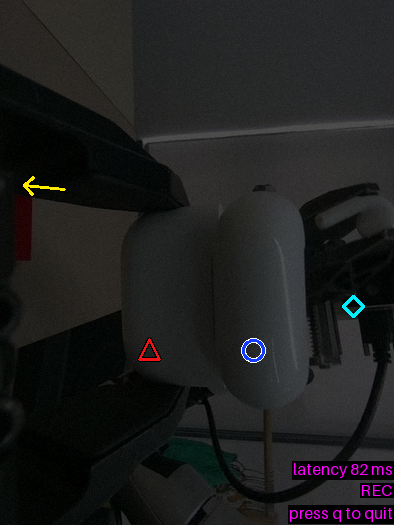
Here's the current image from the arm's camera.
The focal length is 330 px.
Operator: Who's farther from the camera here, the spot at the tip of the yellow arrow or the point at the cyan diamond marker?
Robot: the point at the cyan diamond marker
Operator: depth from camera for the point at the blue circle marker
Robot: 2.7 inches
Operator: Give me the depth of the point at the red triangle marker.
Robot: 3.4 inches
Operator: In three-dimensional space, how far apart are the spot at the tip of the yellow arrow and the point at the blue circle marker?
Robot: 2.4 inches
